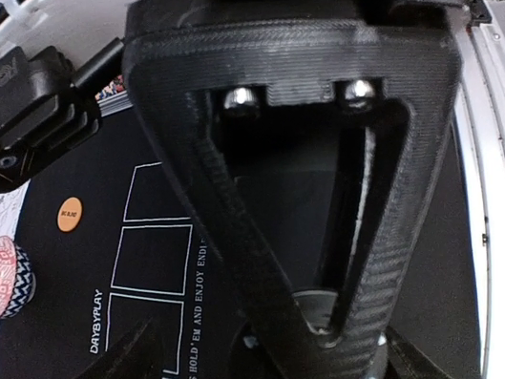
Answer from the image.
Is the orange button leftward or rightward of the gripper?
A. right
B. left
B
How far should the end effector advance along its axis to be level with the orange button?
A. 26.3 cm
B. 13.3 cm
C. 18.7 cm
A
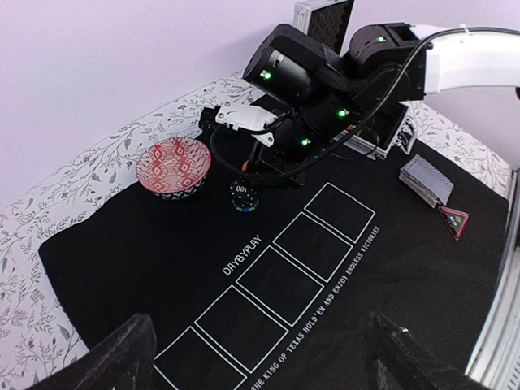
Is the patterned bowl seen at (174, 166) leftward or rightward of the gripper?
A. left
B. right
A
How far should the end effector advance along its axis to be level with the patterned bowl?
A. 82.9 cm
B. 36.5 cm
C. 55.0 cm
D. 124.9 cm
B
